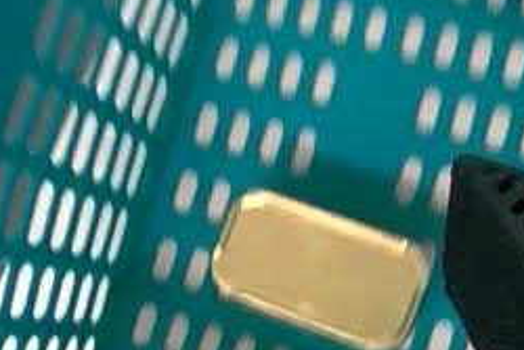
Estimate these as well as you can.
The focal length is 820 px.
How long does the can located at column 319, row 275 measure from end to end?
It comes to about 9.1cm.

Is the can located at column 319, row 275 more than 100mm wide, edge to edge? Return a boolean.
false

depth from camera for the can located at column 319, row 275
Maybe 36.0cm.

